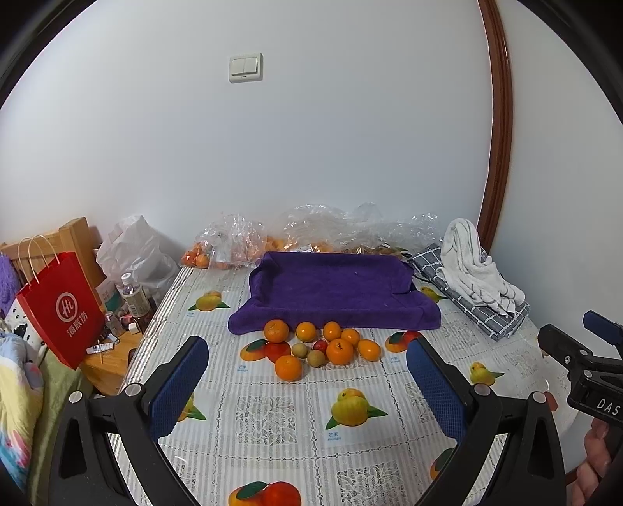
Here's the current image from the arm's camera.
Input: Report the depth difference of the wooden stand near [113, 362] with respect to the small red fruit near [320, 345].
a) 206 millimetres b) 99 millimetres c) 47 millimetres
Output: b
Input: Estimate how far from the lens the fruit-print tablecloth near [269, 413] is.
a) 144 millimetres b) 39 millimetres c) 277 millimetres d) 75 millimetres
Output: c
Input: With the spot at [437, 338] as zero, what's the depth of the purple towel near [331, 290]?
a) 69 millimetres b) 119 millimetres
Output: b
